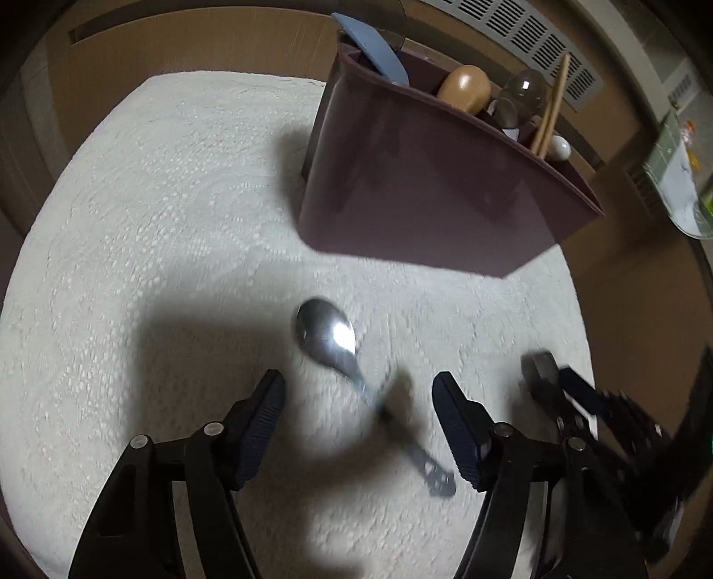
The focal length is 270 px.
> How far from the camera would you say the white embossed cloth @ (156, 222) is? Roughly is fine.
approx. 5 in
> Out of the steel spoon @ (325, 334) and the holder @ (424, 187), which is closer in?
the holder
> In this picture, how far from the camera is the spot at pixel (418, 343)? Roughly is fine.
approx. 6 in
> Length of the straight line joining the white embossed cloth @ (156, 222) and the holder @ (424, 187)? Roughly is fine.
approx. 6 in
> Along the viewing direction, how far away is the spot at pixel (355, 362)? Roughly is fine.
approx. 5 in
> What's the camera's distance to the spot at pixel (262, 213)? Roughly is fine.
approx. 6 in
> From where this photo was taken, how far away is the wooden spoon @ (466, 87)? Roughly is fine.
approx. 4 in
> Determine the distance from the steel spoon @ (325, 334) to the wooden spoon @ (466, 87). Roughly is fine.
approx. 6 in
